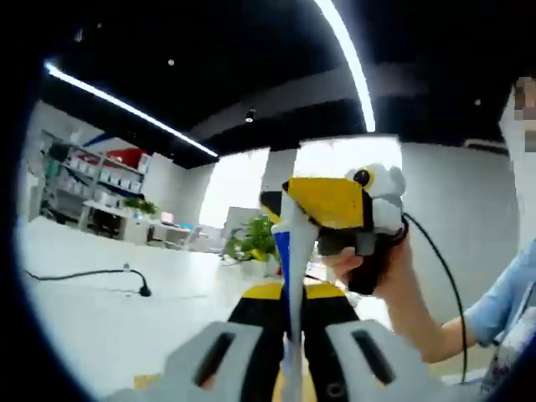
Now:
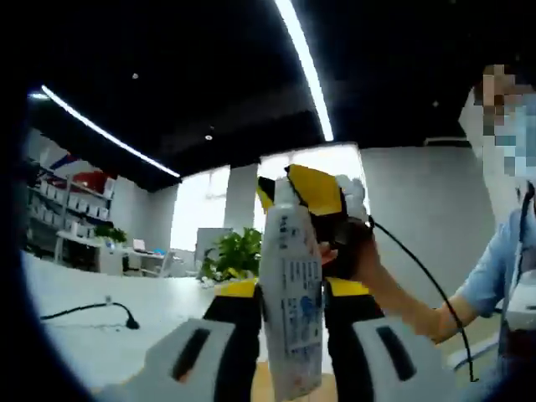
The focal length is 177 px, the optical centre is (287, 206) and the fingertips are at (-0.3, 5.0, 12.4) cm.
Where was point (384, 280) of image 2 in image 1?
[410, 288]
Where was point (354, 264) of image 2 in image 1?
[384, 266]
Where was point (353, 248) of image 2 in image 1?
[381, 254]
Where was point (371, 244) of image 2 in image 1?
[403, 247]
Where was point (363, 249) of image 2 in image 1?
[393, 254]
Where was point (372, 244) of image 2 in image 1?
[404, 247]
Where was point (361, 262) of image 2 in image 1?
[390, 266]
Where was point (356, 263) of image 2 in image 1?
[385, 265]
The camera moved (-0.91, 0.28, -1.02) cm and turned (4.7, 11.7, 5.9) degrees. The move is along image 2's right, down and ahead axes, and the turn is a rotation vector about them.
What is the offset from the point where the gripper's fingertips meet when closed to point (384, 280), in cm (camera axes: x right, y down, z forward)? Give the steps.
Same point in image 1: (410, 288)
Lens distortion: too large to triangulate
Estimated depth ~ 18.8 cm
Right of the camera ~ 12.6 cm
Down from the camera ~ 9.7 cm
Offset = (right, down, depth) - fingertips = (12.6, 9.7, 18.8) - (-0.3, 5.0, 12.4) = (12.9, 4.7, 6.4) cm
Is that point where the fingertips would close? no
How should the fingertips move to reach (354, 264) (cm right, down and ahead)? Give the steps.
Same point in image 1: (384, 266)
Lens distortion: too large to triangulate
Estimated depth ~ 19.3 cm
Right of the camera ~ 8.1 cm
Down from the camera ~ 7.0 cm
Offset = (right, down, depth) - fingertips = (8.1, 7.0, 19.3) - (-0.3, 5.0, 12.4) = (8.4, 2.0, 6.9) cm
Is that point where the fingertips would close? no
